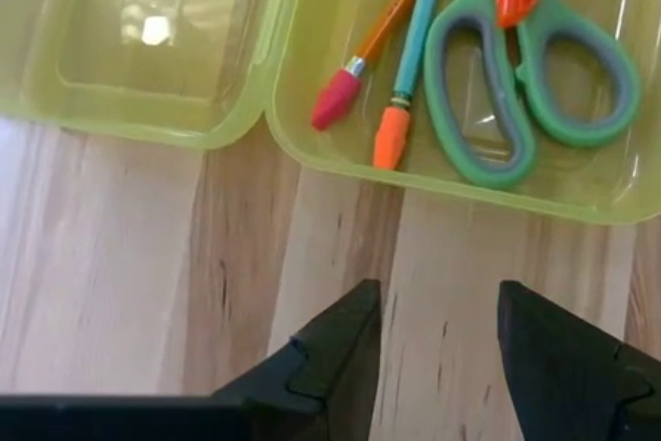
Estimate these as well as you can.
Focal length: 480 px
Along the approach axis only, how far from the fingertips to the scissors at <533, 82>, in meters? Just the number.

0.085

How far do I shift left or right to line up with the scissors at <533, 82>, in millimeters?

right by 36

